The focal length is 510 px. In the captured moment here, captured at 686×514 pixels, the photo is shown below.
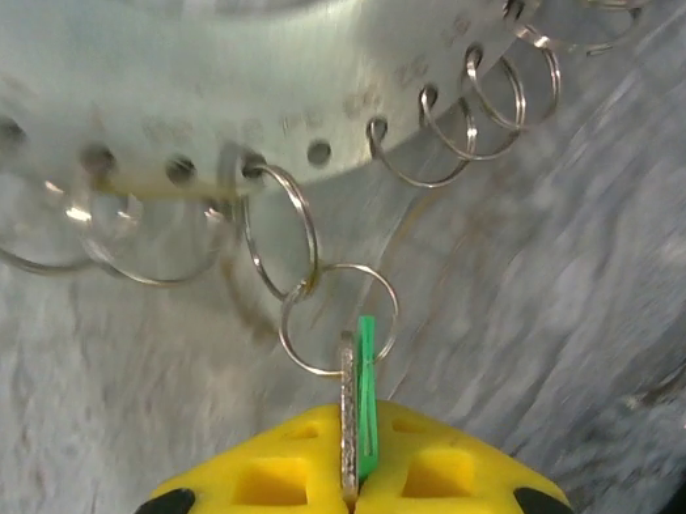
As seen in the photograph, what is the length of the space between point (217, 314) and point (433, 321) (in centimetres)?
5.3

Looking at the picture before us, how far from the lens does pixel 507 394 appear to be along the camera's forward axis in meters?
0.151

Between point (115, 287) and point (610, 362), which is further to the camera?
point (610, 362)

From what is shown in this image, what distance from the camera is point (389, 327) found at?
0.119 metres

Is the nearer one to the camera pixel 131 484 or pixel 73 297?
pixel 73 297

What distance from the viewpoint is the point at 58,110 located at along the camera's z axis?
0.230ft

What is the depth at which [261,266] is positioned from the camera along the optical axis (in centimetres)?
9.8

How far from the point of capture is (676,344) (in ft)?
0.598

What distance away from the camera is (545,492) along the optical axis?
63 millimetres

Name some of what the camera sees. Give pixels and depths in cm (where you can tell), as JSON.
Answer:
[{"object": "keyring", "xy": [312, 229]}, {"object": "green-headed key", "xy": [365, 376], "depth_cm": 7.8}]

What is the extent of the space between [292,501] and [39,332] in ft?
0.166

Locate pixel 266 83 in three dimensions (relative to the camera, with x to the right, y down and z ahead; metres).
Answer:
(-0.012, -0.028, 0.082)

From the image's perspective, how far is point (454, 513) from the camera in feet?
0.197

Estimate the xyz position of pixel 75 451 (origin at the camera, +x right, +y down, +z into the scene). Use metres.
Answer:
(-0.051, 0.037, 0.099)

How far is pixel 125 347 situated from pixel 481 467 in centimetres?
6.5

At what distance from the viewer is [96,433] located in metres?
0.099

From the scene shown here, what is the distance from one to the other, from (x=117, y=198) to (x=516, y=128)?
8.1 cm

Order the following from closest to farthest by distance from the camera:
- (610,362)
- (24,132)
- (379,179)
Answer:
(24,132) < (379,179) < (610,362)
